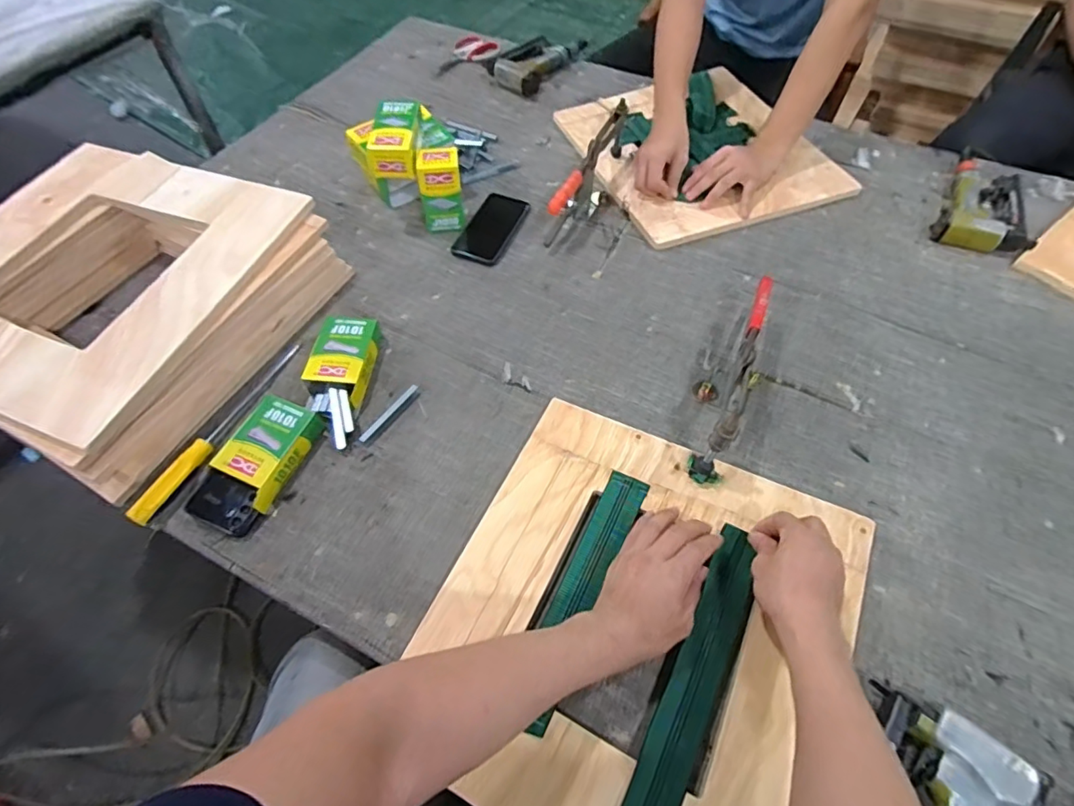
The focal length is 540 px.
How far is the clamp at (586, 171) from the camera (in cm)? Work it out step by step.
Edges: (627, 117), (544, 238)
Real size parallel to the image plane ≈ 24.6 cm
Size in pixels = √((627 − 544)² + (238 − 117)²) = 147 px
Depth = focal length × real size / size in pixels = 540 × 24.6 / 147 = 90.4 cm
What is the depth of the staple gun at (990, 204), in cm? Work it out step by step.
Edges: (928, 228), (1026, 227)
Real size parallel to the image plane ≈ 16.1 cm
Size in pixels = √((1026 − 928)² + (228 − 227)²) = 98 px
Depth = focal length × real size / size in pixels = 540 × 16.1 / 98 = 88.7 cm
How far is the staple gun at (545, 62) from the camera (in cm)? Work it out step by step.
Edges: (519, 95), (584, 39)
Real size parallel to the image plane ≈ 18.5 cm
Size in pixels = √((584 − 519)² + (95 − 39)²) = 86 px
Depth = focal length × real size / size in pixels = 540 × 18.5 / 86 = 116.2 cm
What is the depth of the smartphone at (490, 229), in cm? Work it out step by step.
Edges: (513, 197), (471, 261)
Real size parallel to the image plane ≈ 12.8 cm
Size in pixels = √((513 − 471)² + (261 − 197)²) = 77 px
Depth = focal length × real size / size in pixels = 540 × 12.8 / 77 = 89.8 cm
